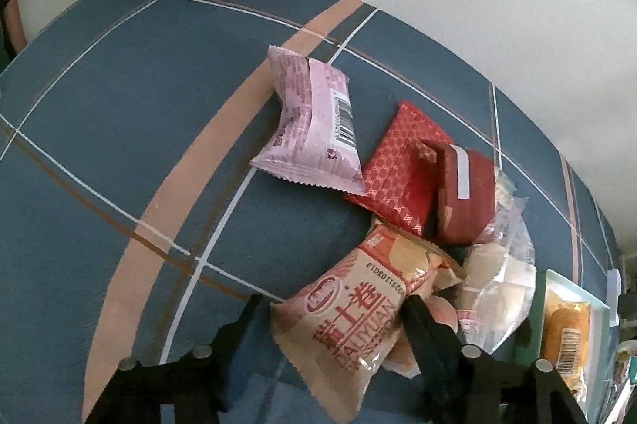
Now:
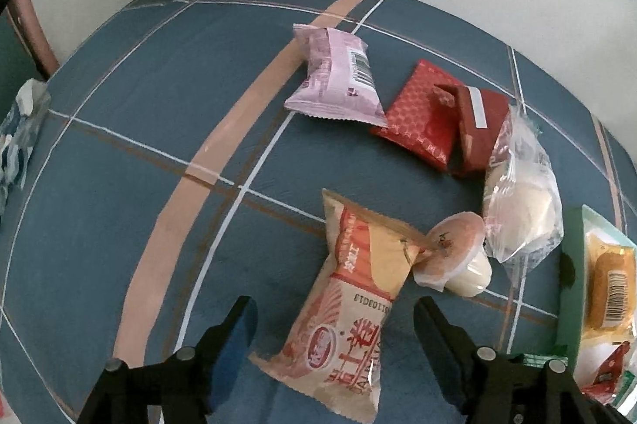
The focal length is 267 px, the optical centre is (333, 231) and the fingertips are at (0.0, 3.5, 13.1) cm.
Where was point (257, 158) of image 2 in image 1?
[216, 222]
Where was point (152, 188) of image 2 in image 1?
[97, 249]
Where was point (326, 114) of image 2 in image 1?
[297, 177]
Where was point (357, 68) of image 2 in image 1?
[340, 121]
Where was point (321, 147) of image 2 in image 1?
[287, 212]
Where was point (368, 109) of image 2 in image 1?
[346, 173]
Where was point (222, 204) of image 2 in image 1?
[178, 279]
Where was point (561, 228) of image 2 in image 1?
[528, 310]
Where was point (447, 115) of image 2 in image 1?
[427, 173]
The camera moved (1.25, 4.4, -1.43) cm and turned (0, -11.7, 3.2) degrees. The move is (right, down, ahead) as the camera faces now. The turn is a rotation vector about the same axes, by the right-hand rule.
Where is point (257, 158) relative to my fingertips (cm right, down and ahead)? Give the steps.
In image 1: (216, 222)
Lens distortion: small
Corrected for the turn = (216, 222) rotated by (0, 11.7, -3.2) degrees = (276, 227)
Parallax in y = 227 − 158 = 69 px
Pixels from centre = 227 − 231 = -4 px
Depth = (focal length × move down − pixels from centre × move ahead) / parallax = (267 × 4.4 − (-4) × (-1.43)) / 69 = (1174.8 − 5.72) / 69 = 1169.08 / 69 = 16.9 cm
Right of the camera ≈ -5.0 cm
Down from the camera ≈ -4.9 cm
Offset = (right, down, depth) − fingertips = (-5.0, -4.9, 16.9) − (0.0, 3.5, 13.1) = (-5.0, -8.4, 3.8) cm
Between the fingers? no
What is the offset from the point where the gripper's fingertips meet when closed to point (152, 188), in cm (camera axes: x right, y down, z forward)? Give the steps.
In image 1: (97, 249)
Lens distortion: too large to triangulate
Depth by eye ≈ 14.4 cm
Right of the camera ≈ -11.8 cm
Down from the camera ≈ -2.8 cm
Offset = (right, down, depth) − fingertips = (-11.8, -2.8, 14.4) − (0.0, 3.5, 13.1) = (-11.8, -6.3, 1.3) cm
Between the fingers? no
